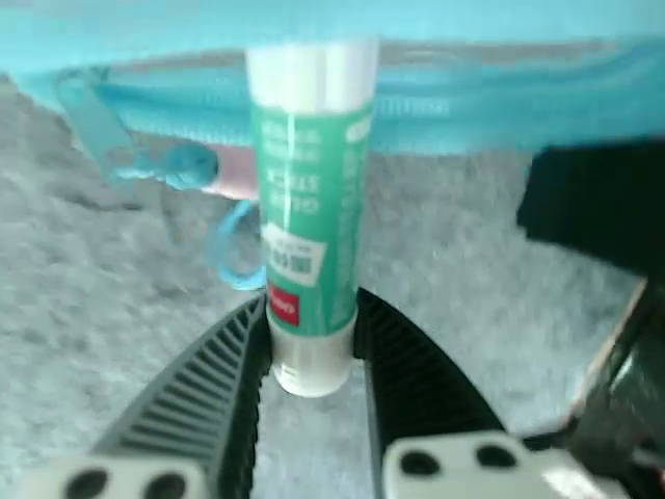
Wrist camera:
The camera is separated from the point at column 159, row 268 by 231 mm.
The Euclidean distance from the point at column 38, row 228 to the point at column 159, row 268 measures 60 mm.
The distance between the lens and the point at column 205, row 310 is 237 mm.
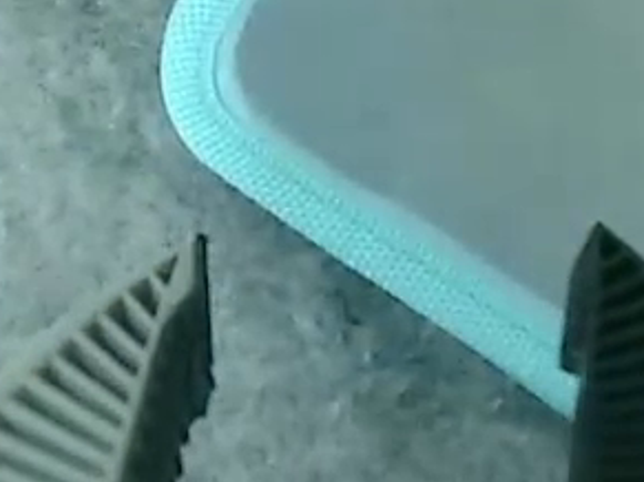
The camera is separated from the point at column 153, row 425 by 102 mm.
The Euclidean distance from the point at column 322, row 292 to the point at column 295, row 348 measures 11 mm.
The distance between the lens and the point at column 47, row 166 is 178 mm.
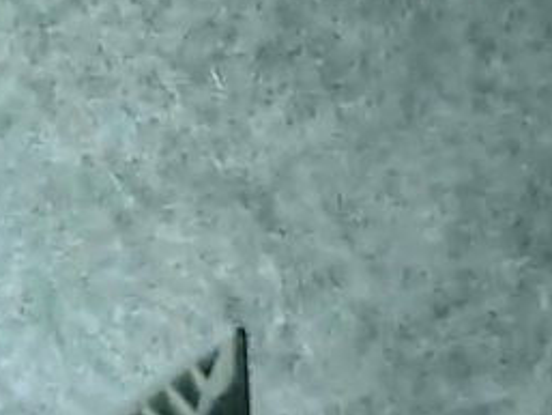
The camera is separated from the point at column 458, row 312 by 191 mm.
The Euclidean distance from the point at column 391, row 158 to the point at column 458, row 312 measures 34 mm.
The distance between the lens and the point at column 391, row 158 is 186 mm.
